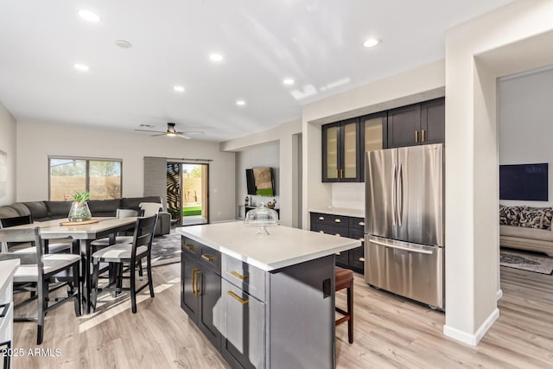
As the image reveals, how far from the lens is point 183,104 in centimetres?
473

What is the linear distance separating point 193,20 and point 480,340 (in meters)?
3.62

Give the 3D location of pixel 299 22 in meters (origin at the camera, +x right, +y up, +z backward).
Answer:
(0.19, 1.37, -2.28)

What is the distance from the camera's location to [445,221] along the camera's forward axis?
2.61m

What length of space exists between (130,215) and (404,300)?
3.90m

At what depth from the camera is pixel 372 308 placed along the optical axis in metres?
2.90

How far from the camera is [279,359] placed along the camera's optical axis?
61.3 inches

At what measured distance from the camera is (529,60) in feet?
7.32

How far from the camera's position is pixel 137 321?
2.62 m

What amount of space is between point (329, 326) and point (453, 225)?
4.64 feet

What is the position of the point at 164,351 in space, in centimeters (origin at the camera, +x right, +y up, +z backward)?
(-89, -133, -215)

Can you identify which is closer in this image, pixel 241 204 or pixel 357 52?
pixel 357 52

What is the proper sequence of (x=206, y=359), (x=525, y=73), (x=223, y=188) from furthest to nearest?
(x=223, y=188) > (x=525, y=73) > (x=206, y=359)

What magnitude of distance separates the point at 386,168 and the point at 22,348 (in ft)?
12.5

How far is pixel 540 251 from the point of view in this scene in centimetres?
482

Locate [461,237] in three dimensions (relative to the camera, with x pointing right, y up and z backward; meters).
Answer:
(1.57, -0.45, -2.28)

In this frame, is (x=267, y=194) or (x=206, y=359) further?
(x=267, y=194)

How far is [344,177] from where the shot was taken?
4.28m

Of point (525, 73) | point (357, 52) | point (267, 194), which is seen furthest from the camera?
point (267, 194)

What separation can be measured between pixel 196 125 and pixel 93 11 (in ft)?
14.3

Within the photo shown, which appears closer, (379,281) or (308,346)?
(308,346)

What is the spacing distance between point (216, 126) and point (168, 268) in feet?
11.7

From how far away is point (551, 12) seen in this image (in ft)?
6.03
